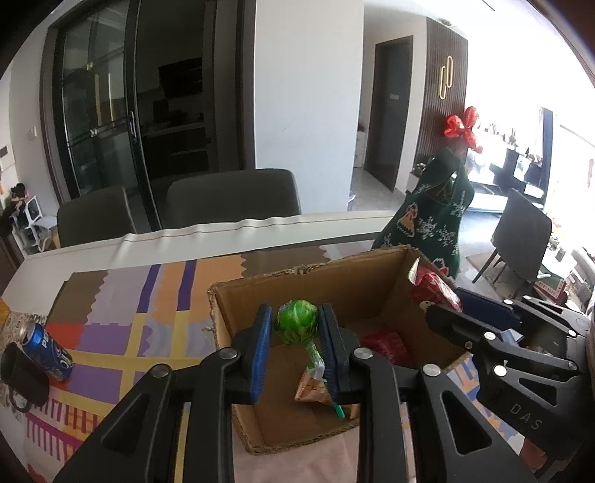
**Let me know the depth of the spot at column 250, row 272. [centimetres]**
43.0 cm

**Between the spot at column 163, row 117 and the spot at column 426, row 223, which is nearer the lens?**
The spot at column 426, row 223

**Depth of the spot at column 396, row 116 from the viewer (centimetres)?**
241.0 cm

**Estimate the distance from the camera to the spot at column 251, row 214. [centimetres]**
60.1 cm

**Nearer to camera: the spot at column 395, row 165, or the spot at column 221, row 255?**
The spot at column 221, row 255

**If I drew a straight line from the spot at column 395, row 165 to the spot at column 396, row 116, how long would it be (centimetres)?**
69.4 cm

